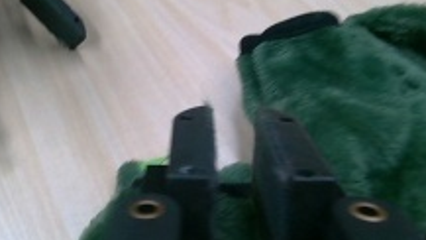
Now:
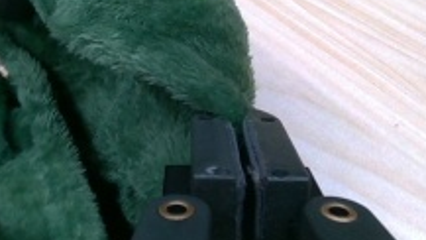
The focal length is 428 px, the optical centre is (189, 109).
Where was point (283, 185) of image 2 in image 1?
on the gripper
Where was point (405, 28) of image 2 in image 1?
out of view
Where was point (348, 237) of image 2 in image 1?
on the gripper
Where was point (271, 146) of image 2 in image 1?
on the gripper
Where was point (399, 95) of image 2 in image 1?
out of view
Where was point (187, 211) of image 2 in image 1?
on the gripper
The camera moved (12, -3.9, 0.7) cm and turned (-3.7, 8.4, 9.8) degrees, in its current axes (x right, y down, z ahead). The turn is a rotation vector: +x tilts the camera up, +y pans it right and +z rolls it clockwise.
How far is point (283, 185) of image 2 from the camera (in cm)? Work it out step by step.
Match in image 1: it moves with the camera, so can't triangulate
Estimated depth: about 7.4 cm
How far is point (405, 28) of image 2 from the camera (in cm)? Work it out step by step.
Match in image 1: out of view, so can't triangulate
Estimated depth: about 24.9 cm
